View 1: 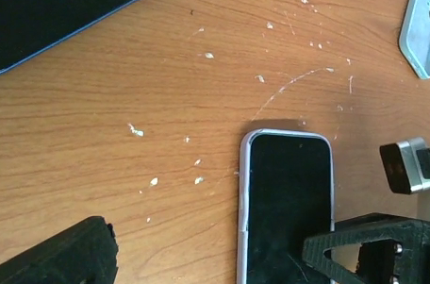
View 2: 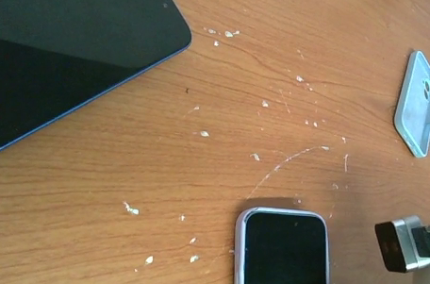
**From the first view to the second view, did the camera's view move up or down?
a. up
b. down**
a.

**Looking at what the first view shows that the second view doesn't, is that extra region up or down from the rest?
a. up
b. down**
b.

